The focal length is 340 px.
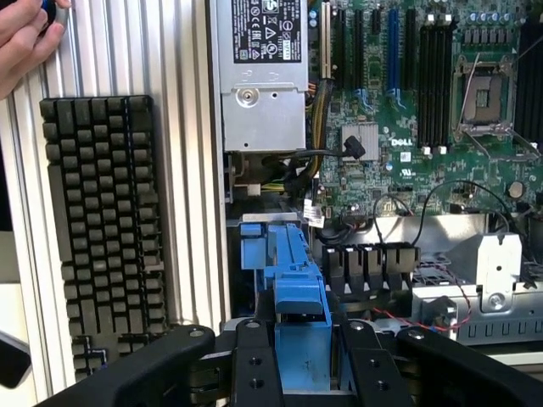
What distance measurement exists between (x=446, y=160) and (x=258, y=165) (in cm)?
23.7

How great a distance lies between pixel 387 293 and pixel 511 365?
4.64 inches

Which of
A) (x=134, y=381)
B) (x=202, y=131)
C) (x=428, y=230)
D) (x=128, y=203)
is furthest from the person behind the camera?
(x=428, y=230)

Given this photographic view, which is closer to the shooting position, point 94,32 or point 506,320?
point 506,320

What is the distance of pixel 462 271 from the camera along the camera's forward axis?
375mm

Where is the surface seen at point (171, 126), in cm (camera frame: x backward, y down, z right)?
(-41.0, -9.9, -12.2)

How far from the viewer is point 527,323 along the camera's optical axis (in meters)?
0.365

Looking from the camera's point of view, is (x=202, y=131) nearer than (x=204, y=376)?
No

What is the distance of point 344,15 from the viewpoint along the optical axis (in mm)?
376

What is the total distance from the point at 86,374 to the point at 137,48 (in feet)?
1.347

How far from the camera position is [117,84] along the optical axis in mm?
401

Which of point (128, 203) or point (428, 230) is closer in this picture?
point (128, 203)

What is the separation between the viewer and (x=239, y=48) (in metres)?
0.245

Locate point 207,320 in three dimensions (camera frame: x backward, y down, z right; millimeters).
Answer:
(-444, 151, -85)

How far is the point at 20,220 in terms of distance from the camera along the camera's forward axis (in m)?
0.416

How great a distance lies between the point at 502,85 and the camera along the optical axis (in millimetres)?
408

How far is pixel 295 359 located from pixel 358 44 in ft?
1.216

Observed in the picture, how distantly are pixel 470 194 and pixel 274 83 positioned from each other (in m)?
0.307

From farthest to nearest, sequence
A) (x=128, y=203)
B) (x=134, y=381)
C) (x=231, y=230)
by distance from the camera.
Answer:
(x=128, y=203) → (x=231, y=230) → (x=134, y=381)

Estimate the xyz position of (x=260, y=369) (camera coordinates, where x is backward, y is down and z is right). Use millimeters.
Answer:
(-82, 40, -3)

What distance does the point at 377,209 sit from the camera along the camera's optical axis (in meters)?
0.420

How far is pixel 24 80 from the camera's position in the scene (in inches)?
15.53

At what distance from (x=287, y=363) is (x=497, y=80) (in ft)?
1.467
